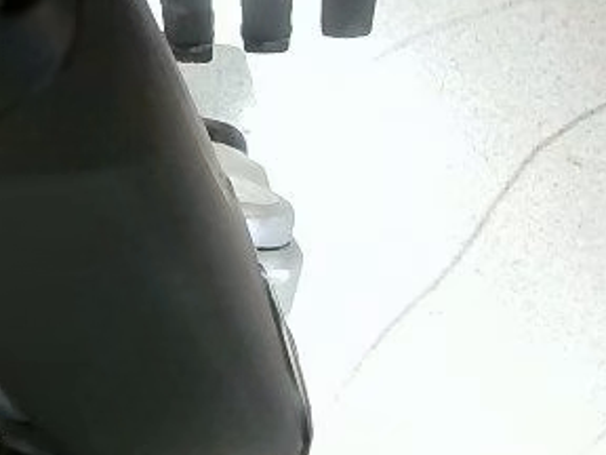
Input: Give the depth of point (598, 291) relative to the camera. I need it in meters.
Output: Somewhere near 0.735 meters.
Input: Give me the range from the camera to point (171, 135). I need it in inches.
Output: Roughly 2.6 inches.
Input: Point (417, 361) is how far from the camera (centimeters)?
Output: Maybe 75.3 centimeters.
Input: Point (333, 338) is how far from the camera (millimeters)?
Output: 749 millimeters, roughly.
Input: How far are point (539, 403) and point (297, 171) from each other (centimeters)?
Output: 36.5 centimeters
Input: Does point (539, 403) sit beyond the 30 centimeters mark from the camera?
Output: yes
